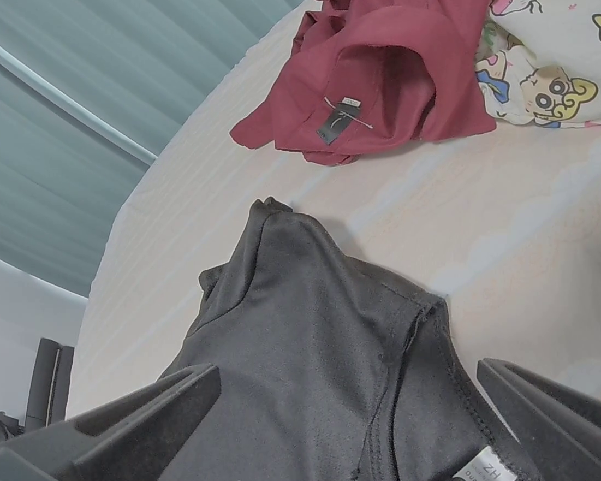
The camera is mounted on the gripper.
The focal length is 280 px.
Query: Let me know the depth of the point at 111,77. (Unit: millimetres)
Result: 1172 millimeters.
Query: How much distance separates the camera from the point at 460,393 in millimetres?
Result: 108 millimeters.
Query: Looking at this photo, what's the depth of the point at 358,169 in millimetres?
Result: 222 millimeters.
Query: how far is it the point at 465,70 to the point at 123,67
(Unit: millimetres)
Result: 1606 millimeters.
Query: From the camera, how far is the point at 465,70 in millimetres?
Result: 128 millimeters.
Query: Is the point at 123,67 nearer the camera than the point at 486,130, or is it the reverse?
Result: The point at 486,130.
